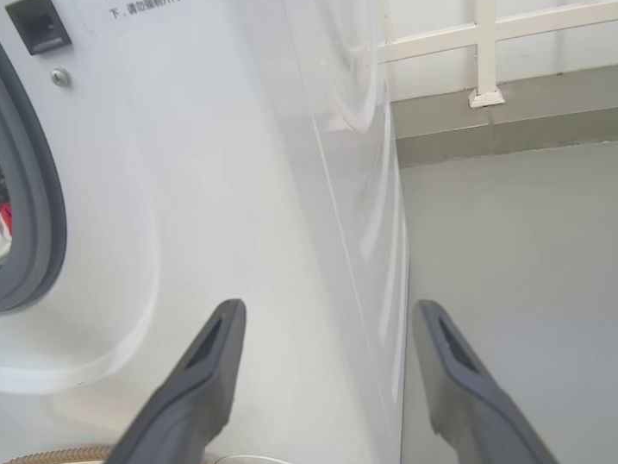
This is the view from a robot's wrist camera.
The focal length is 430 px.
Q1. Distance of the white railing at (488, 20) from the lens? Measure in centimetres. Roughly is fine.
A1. 82

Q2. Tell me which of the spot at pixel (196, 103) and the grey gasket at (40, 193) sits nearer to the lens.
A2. spot at pixel (196, 103)

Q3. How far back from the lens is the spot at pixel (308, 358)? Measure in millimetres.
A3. 237

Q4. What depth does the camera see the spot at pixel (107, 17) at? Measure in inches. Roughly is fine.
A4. 6

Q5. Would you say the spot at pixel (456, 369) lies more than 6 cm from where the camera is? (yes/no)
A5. Yes

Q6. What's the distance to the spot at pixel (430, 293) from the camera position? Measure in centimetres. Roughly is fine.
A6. 62

